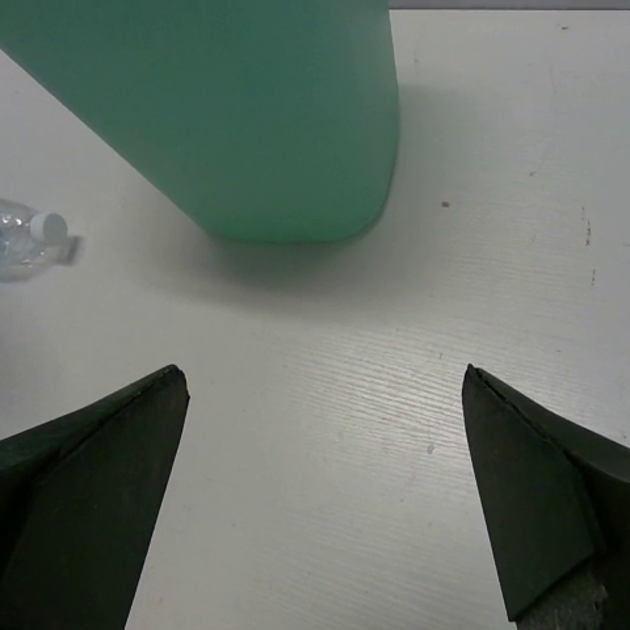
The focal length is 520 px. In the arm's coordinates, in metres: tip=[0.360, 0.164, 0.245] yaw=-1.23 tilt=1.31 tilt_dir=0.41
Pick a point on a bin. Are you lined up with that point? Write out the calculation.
Bin: pixel (227, 118)
Where the gripper would land if lowered straight down: (416, 478)
Error right in the picture ~ -0.074 m
Error up in the picture ~ 0.166 m
Picture right, in the arm's axes = (cos(yaw), sin(yaw)) = (cos(-1.23), sin(-1.23)) = (0.334, -0.942)
Picture up, in the arm's axes = (-sin(yaw), cos(yaw)) = (0.942, 0.334)
Move = error right * picture right + error up * picture up = -0.074 * (0.334, -0.942) + 0.166 * (0.942, 0.334) = (0.132, 0.125) m
Goal = tip + move = (0.360, 0.164) + (0.132, 0.125) = (0.492, 0.289) m
Length of the move = sqrt(0.132**2 + 0.125**2) = 0.182 m
Lined up (within 0.02 m)? 0.182 >= 0.02, so no
